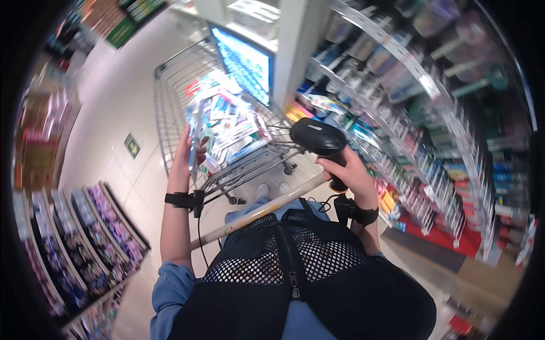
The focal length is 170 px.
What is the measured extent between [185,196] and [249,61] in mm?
775

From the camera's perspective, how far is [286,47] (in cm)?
47.1

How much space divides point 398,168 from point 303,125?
3.072ft

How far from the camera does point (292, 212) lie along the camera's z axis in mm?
433

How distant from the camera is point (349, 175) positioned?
0.948ft

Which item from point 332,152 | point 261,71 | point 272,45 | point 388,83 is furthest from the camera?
point 261,71

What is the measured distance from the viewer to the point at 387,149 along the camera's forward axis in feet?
2.69

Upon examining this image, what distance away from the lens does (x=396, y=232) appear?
1.32m

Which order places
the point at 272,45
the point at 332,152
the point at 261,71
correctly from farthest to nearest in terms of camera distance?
the point at 261,71, the point at 272,45, the point at 332,152

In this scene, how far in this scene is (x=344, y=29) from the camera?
0.44 meters

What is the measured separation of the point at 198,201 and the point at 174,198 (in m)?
0.06

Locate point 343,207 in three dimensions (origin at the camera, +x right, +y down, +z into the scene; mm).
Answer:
(139, 67, 338)

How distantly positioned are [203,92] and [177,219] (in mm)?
777

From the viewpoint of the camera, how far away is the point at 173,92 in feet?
2.59

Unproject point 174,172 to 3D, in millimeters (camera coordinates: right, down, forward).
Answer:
(-241, -5, 364)

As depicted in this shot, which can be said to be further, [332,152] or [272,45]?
[272,45]

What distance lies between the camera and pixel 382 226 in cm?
153.7

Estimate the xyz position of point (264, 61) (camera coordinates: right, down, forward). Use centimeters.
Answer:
(-5.5, -53.3, 68.8)

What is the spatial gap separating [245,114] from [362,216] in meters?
0.69

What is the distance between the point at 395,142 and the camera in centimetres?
57.6

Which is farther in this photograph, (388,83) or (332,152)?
(388,83)

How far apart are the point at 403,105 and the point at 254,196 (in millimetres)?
1185
